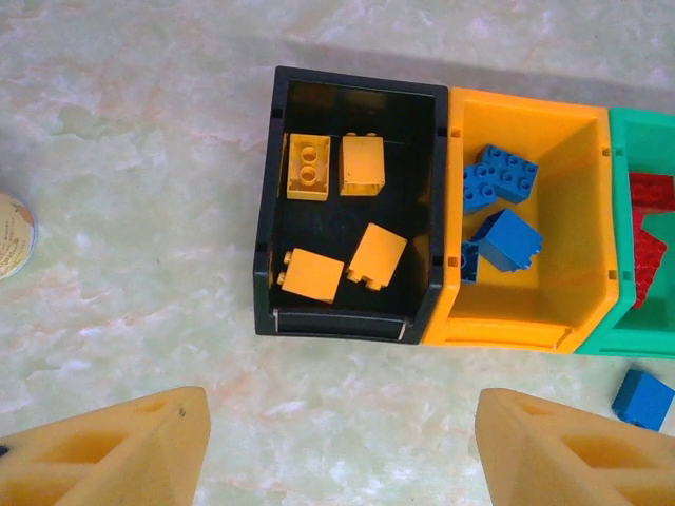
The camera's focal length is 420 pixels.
A card covers exactly one half of the image, left or right. Which half must it be if the tape roll is showing?
=> right
Looking at a transparency of this image from the side where it reads correctly, is the tape roll to the right or left?
=> left
